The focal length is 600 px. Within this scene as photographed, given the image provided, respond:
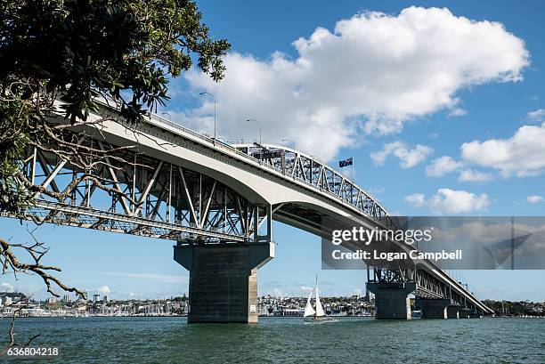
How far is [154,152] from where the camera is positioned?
51719 mm

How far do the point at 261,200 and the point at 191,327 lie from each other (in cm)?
1614

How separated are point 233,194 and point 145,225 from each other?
1951 centimetres

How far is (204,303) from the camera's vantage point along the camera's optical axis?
6988 cm

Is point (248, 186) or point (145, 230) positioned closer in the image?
point (145, 230)

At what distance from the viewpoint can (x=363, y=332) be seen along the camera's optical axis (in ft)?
226

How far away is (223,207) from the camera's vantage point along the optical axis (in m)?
69.6

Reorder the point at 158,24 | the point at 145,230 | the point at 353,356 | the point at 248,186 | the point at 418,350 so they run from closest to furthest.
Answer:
1. the point at 158,24
2. the point at 353,356
3. the point at 418,350
4. the point at 145,230
5. the point at 248,186

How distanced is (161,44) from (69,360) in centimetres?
2103

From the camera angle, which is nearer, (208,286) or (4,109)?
(4,109)

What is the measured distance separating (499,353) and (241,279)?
3315cm

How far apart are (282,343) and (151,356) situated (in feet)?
49.5

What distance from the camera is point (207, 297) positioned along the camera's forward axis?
6975 cm

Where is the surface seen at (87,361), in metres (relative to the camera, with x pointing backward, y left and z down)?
(-30.38, 9.30, 9.05)

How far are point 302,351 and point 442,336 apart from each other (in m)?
27.4

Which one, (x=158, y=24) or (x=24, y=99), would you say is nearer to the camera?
(x=24, y=99)

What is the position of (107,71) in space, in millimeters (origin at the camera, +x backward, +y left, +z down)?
(-11727, 3210, -2146)

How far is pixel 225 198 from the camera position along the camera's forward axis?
68438 mm

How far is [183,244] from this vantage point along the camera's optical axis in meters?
72.1

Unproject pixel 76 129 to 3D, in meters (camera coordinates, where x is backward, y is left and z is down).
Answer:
(-43.69, 14.21, -3.80)

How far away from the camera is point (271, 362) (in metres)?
31.9

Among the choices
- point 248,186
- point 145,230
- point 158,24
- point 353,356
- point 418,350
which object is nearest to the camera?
point 158,24

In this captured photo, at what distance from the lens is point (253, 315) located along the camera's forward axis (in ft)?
226
